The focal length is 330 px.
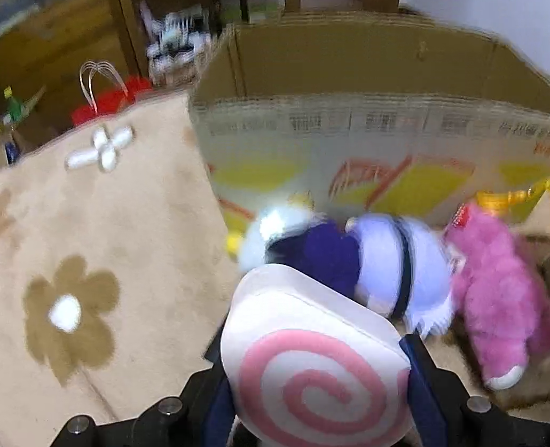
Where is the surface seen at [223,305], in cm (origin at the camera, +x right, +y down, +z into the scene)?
(-3.5, 5.3, 21.1)

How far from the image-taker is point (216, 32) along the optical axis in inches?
51.21

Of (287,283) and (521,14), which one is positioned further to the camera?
(521,14)

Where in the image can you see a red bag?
[109, 105]

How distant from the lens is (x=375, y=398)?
0.088 metres

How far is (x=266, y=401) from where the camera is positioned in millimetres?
89

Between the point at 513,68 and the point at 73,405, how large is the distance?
1.412ft

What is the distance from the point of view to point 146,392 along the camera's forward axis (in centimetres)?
17.9

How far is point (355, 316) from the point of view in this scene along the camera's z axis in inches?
3.73

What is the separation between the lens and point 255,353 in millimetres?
90

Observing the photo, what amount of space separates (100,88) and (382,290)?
139.4cm

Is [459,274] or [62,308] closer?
[459,274]

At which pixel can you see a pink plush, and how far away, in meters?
(505,298), 0.136 meters

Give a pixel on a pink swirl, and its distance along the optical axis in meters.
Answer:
(318, 373), 0.088 meters

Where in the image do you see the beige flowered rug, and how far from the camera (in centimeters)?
[61, 255], 26.0 centimeters

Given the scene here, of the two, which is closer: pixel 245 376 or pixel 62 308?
pixel 245 376

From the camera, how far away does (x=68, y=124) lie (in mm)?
1197

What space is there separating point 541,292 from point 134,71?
138.7cm

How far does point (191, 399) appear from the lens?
0.259 ft

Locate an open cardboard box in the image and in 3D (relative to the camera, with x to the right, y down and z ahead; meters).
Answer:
(381, 142), at (0.055, -0.044, 0.166)

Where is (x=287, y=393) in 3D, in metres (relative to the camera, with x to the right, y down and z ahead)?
(0.002, 0.050, 0.089)
